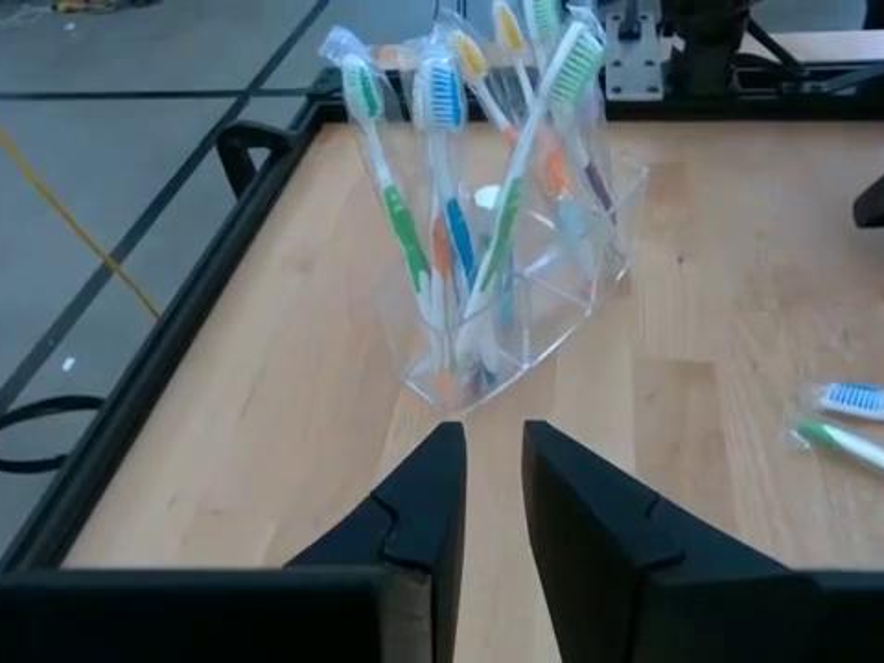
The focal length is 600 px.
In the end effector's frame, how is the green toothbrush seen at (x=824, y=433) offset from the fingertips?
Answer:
197 millimetres right, 100 millimetres down and 183 millimetres forward
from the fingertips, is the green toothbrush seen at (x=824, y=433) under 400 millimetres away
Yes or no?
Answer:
yes
